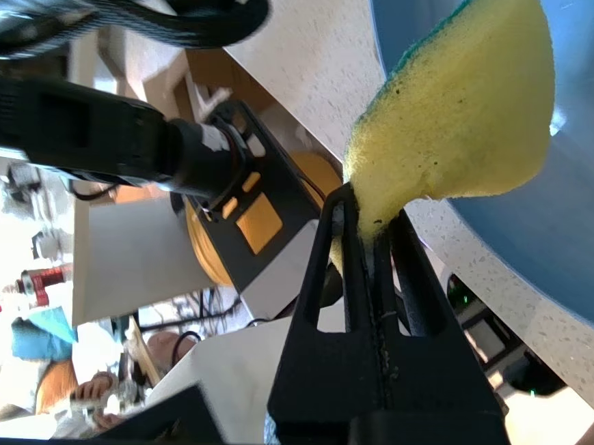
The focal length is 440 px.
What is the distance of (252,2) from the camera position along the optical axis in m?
0.152

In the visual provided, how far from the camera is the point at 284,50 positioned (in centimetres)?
44.1

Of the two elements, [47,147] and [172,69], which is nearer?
[47,147]

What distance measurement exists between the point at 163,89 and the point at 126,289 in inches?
30.72

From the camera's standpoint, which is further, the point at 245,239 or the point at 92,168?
the point at 245,239

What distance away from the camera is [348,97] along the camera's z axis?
384mm

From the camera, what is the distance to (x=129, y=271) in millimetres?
1630

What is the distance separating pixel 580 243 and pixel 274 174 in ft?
1.110

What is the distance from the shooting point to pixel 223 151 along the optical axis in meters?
0.518

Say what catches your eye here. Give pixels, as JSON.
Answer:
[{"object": "sponge", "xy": [462, 123]}]

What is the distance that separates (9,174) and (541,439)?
1.783m

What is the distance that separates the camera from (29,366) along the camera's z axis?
3.048 m

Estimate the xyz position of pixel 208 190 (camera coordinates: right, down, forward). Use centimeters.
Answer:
(-10.4, -3.8, 52.6)

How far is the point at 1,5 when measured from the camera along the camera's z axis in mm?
165

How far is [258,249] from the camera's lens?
0.522 m

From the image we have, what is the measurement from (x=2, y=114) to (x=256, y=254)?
278 mm

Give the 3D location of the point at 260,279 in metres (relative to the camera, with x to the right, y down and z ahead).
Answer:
(-0.042, 0.065, 0.510)
